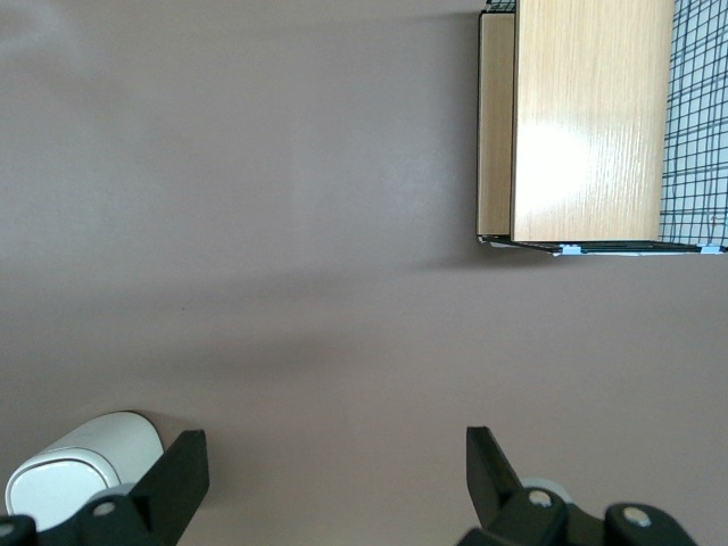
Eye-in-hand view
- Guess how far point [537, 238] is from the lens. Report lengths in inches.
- 17.9 in
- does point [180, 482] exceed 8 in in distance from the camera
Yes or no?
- no
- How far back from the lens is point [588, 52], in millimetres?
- 436 mm
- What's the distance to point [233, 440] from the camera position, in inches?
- 25.2 in
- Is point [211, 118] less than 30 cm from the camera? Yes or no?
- no
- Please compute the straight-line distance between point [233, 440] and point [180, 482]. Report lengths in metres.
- 0.573 m
